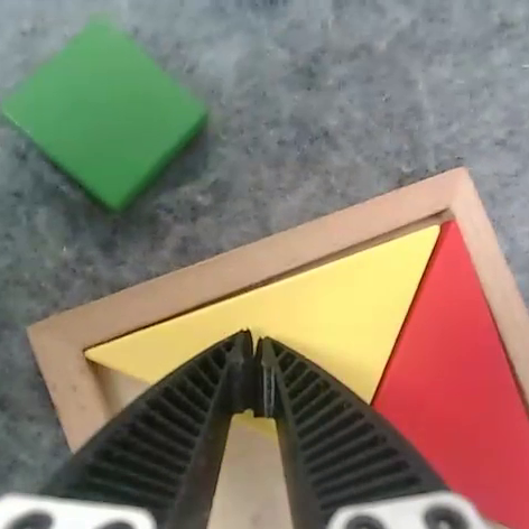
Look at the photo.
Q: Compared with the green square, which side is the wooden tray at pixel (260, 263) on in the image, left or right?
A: right
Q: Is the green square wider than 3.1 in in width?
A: no
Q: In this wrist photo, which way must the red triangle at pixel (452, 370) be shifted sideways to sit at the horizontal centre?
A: left
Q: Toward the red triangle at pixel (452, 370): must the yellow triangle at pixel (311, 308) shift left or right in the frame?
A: right
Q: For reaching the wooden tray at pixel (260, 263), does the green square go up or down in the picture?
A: down
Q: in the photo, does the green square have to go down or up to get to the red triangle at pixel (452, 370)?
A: down
